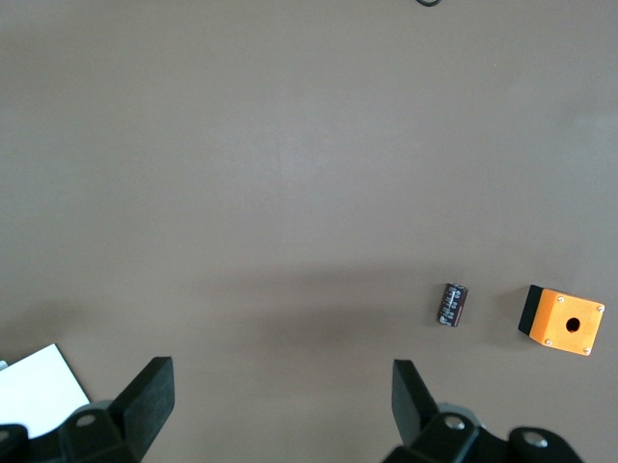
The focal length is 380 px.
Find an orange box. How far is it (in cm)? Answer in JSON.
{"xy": [564, 323], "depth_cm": 53.0}
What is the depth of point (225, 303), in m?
0.587
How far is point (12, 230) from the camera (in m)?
0.575
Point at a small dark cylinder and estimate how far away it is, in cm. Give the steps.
Location: (452, 303)
Edge pixels: (446, 324), (458, 284)
Span in pixels = √((458 − 446)² + (324 − 284)²) = 42 px
Physical span ≈ 6.3 cm
Depth = focal length × physical span / span in pixels = 380 × 6.3 / 42 = 57.0 cm
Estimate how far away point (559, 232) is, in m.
0.578
